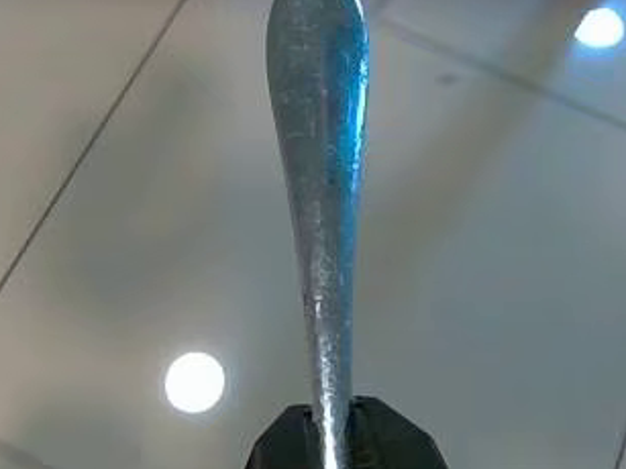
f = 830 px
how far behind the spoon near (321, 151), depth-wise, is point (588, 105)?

0.783 m

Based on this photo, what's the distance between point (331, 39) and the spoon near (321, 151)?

0.017 m

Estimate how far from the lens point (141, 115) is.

0.817 m

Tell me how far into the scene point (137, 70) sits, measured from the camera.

0.838 m

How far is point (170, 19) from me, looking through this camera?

0.867 m

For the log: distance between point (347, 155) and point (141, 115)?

0.736 m

